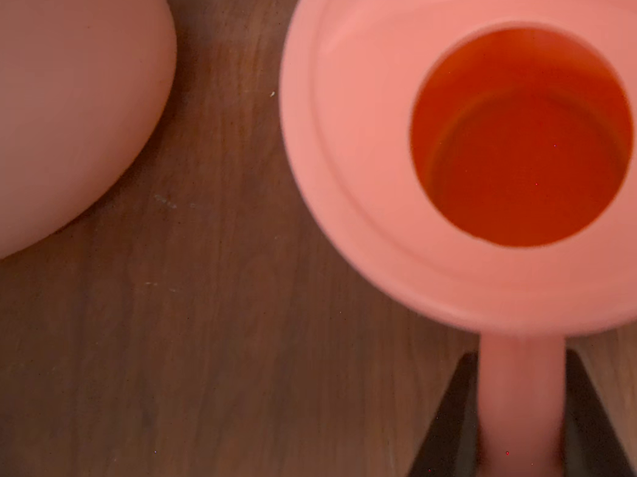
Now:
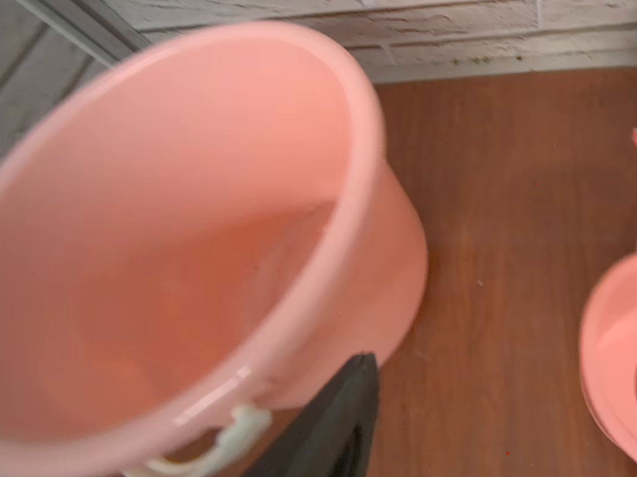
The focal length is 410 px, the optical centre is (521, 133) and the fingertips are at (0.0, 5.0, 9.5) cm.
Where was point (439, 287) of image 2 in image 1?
[204, 102]
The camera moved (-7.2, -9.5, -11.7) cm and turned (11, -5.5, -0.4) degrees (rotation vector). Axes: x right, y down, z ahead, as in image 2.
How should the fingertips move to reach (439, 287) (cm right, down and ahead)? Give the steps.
In image 1: (204, 102)
Lens distortion: small
Without the rotation = (204, 102) rotated by (-11, 5.5, 0.4) degrees = (262, 179)
Shift in x = 262 - 439 = -177 px
Pixels from centre = 262 - 521 = -259 px
Depth = (focal length * move right - pixels from centre * move ahead) / shift = (410 * (-7.2) - (-259) * (-11.7)) / (-177) = (-2952 - 3030.3) / (-177) = -5982.3 / (-177) = 33.8 cm
Right of the camera ~ -6.8 cm
Down from the camera ~ 11.9 cm
From the fingertips = (right, down, depth) - fingertips = (-6.8, 11.9, 33.8) - (0.0, 5.0, 9.5) = (-6.8, 6.9, 24.3) cm
Would the fingertips close on that exact spot? no
